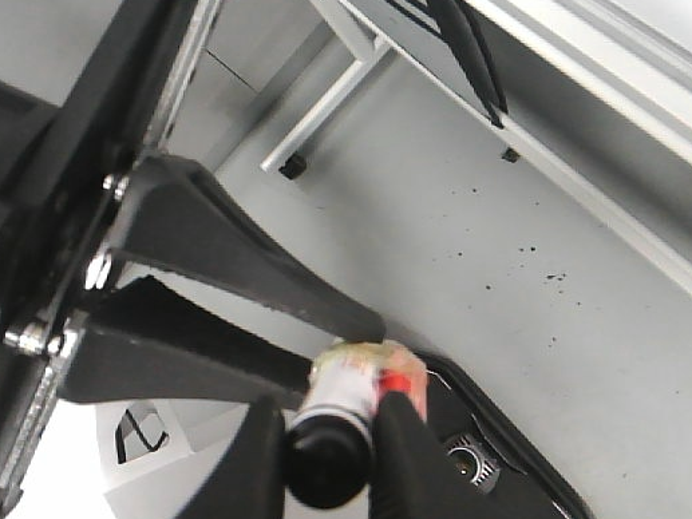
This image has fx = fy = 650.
Q: the spot at pixel x=553, y=28 vs the spot at pixel x=35, y=444, which is further away
A) the spot at pixel x=35, y=444 B) the spot at pixel x=553, y=28
A: B
Q: How far into the scene is the spot at pixel x=344, y=325, counting from the camera?
A) 0.10 metres B) 0.17 metres
A: B
Q: What depth does the camera see the spot at pixel x=212, y=147 at?
A) 0.63 metres B) 2.70 metres C) 5.57 metres D) 1.31 metres
A: D
Q: Tell me how far into the scene the spot at pixel x=505, y=396 sits, measured from the camera.
A) 0.52 metres B) 1.06 metres
A: B
Q: Need depth of the spot at pixel x=469, y=241 from the camera.
A) 1.15 metres B) 0.71 metres C) 1.86 metres
A: A
Q: From this vantage point, how far off is the spot at pixel x=364, y=269?
A) 3.41 metres B) 1.21 metres C) 1.71 metres D) 2.42 metres
A: B
Q: what is distance between the spot at pixel x=212, y=147 and the spot at pixel x=469, y=241
A) 0.98 metres B) 0.54 metres
A: B
